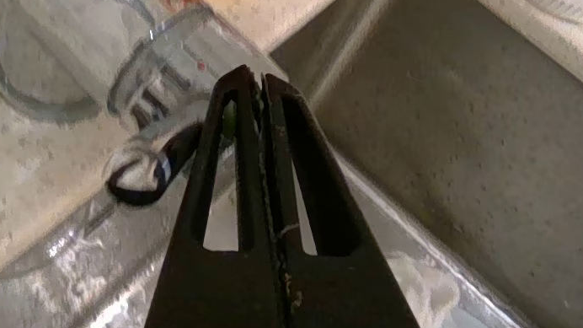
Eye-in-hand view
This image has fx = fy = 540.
The point at (x=120, y=316) vs the point at (x=50, y=125): is the first one farther from the camera? Return a boolean.
True
how much behind the point at (x=18, y=144) is the point at (x=446, y=293)
In meters, please. Tell me briefly.
The point at (x=446, y=293) is 0.311 m farther back.
What depth would a depth sensor at the camera report for the point at (x=34, y=122), in meters? Tell me briefly.
Roughly 0.190 m from the viewpoint.
For the log: distance between the point at (x=18, y=144) and the point at (x=120, y=316), in meters? Tell me briefly.
Estimated: 0.232 m.
